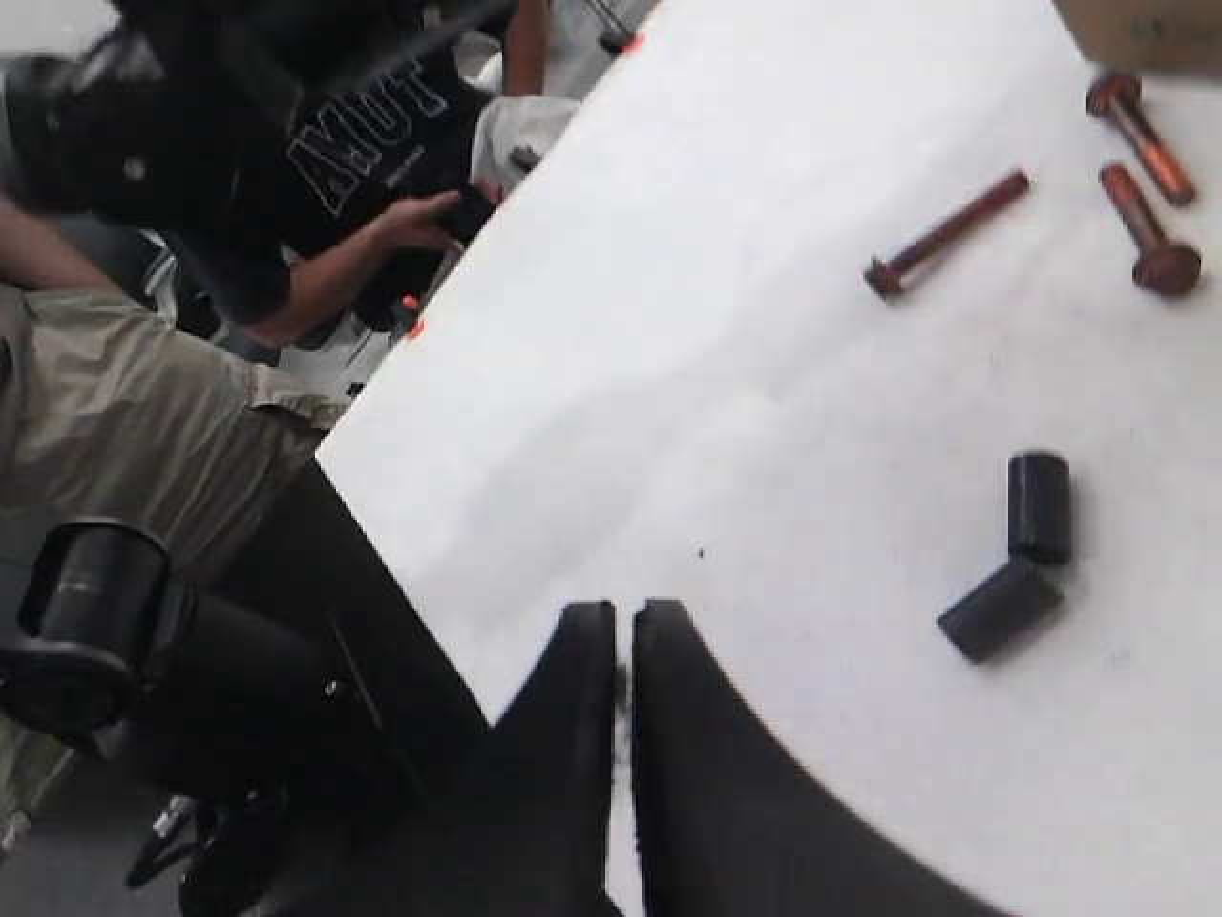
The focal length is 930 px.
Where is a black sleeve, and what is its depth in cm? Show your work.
Location: (243, 276)
Opposite edges: (202, 288), (264, 237)
Apparent size = sqrt((264 - 202)**2 + (288 - 237)**2) = 80 px
Physical size ~ 9.5 cm
Depth = focal length * physical size / apparent size = 930 * 9.5 / 80 = 110.4 cm
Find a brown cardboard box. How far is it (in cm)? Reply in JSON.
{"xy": [1121, 33], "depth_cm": 34.8}
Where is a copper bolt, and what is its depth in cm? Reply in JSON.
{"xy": [884, 277], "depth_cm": 38.8}
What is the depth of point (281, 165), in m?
1.104
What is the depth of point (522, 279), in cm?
65.1
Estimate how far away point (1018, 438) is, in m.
0.315
